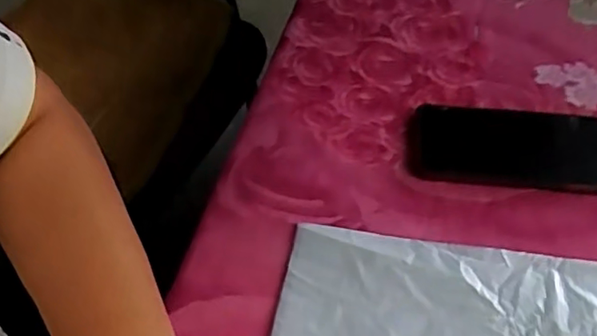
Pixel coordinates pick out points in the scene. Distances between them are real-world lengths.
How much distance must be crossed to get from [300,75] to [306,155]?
94 mm

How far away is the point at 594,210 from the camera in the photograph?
1.340 feet

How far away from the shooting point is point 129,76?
2.650ft

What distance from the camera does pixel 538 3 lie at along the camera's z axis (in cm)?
56.5

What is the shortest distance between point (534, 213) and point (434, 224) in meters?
0.07

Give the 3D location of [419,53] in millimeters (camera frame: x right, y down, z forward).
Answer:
(109, -103, 526)

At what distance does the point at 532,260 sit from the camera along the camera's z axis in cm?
37.9

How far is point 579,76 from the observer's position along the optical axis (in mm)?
497

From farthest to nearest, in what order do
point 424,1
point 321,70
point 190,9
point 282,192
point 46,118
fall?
point 190,9
point 424,1
point 321,70
point 282,192
point 46,118

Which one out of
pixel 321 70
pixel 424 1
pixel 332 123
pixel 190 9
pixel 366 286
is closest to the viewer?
pixel 366 286

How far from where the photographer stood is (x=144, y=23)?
2.760 feet

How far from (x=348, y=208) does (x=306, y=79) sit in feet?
0.48

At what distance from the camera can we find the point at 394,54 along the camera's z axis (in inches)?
20.73

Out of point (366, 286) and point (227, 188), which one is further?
point (227, 188)

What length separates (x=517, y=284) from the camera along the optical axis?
36.9 cm

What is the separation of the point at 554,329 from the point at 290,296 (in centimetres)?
15.9

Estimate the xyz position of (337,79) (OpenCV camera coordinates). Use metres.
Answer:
(0.034, -0.077, 0.510)

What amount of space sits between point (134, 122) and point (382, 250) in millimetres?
583

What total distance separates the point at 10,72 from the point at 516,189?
0.34m

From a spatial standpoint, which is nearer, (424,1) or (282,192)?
(282,192)

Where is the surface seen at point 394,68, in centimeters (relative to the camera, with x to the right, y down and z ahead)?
(8.4, -8.7, 51.2)

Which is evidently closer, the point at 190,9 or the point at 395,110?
the point at 395,110

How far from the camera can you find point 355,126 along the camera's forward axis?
467mm
